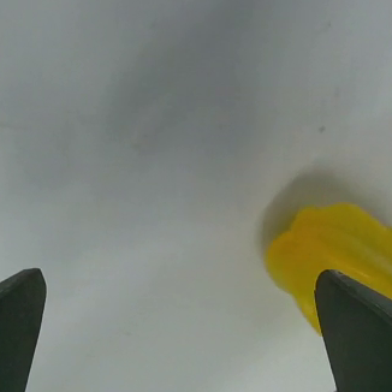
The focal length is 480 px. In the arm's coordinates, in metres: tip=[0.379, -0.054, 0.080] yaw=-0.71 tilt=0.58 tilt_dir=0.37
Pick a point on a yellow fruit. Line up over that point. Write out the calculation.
Yellow fruit: at (346, 255)
Going straight down, the gripper lands at: (126, 200)
Offset right in the image ≈ 0.104 m
Offset up in the image ≈ -0.033 m
Image right, in the arm's axes = (cos(yaw), sin(yaw)) = (cos(-0.71), sin(-0.71)) = (0.758, -0.652)
Image up, in the arm's axes = (-sin(yaw), cos(yaw)) = (0.652, 0.758)
Move = offset right × image right + offset up × image up = 0.104 × (0.758, -0.652) + (-0.033) × (0.652, 0.758) = (0.057, -0.093) m
Goal = tip + move = (0.379, -0.054) + (0.057, -0.093) = (0.436, -0.147) m
Length of the move = √(0.057² + (-0.093)²) = 0.109 m
Lined up to begin with (within 0.02 m)? 0.109 ≥ 0.02, so no
